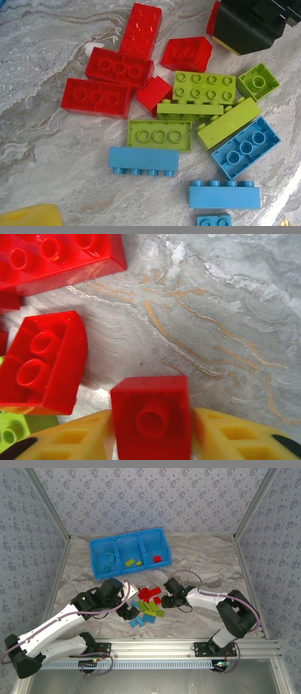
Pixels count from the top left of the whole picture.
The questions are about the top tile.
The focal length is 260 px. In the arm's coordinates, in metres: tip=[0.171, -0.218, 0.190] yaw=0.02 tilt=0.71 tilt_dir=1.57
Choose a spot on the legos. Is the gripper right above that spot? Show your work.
Legos: at (191, 116)
Spot straight below the gripper: (188, 202)
Error right in the picture ≈ 0.004 m
Error up in the picture ≈ 0.083 m
Picture right, in the arm's axes = (cos(yaw), sin(yaw)) = (cos(0.02), sin(0.02)) = (1.000, 0.020)
Picture up, in the arm's axes = (-sin(yaw), cos(yaw)) = (-0.020, 1.000)
Move = error right * picture right + error up * picture up = 0.004 * (1.000, 0.020) + 0.083 * (-0.020, 1.000) = (0.002, 0.083) m
Target = tip + move = (0.171, -0.218) + (0.002, 0.083) = (0.173, -0.135) m
Length of the move = sqrt(0.002^2 + 0.083^2) = 0.083 m
Lined up (within 0.02 m)? 0.083 >= 0.02, so no
